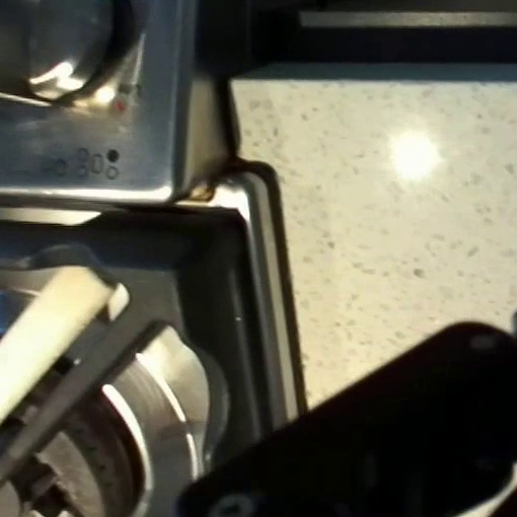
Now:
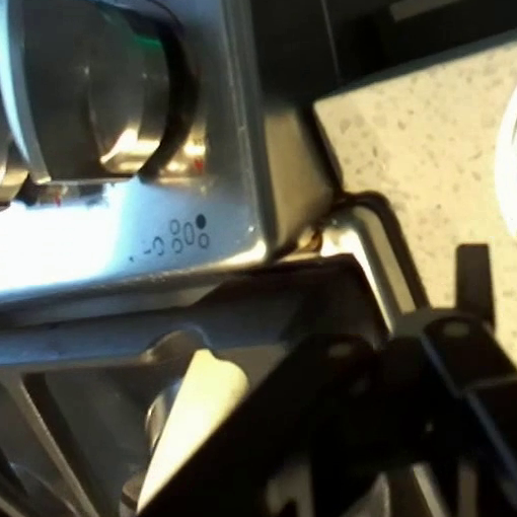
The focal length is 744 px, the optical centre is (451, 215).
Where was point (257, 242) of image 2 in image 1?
[165, 185]
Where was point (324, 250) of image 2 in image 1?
[213, 202]
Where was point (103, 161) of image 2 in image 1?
[32, 83]
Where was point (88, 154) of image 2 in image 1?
[18, 73]
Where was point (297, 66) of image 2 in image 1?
[222, 46]
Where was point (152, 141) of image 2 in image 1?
[83, 77]
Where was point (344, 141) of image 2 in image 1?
[249, 117]
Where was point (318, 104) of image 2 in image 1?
[235, 82]
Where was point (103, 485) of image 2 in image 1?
out of view
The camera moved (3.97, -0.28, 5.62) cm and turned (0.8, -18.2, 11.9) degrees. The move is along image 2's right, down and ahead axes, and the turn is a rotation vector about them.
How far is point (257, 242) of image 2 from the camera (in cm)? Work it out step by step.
In image 1: (165, 185)
Lens distortion: small
Corrected for the turn = (165, 185) rotated by (-0.8, 18.2, -11.9) degrees = (414, 229)
Shift in x = 414 - 257 = 157 px
Pixels from centre = 414 - 451 = -37 px
Depth = (focal length × move right - pixels from centre × move ahead) / shift = (744 × 3.97 - (-37) × 5.62) / 157 = (2953.68 - (-207.94)) / 157 = 3161.62 / 157 = 20.1 cm
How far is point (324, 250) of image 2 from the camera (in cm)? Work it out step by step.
In image 1: (213, 202)
Lens distortion: small
Corrected for the turn = (213, 202) rotated by (-0.8, 18.2, -11.9) degrees = (459, 236)
Shift in x = 459 - 324 = 135 px
Pixels from centre = 459 - 451 = 8 px
Depth = (focal length × move right - pixels from centre × move ahead) / shift = (744 × 3.97 - 8 × 5.62) / 135 = (2953.68 - 44.96) / 135 = 2908.72 / 135 = 21.5 cm
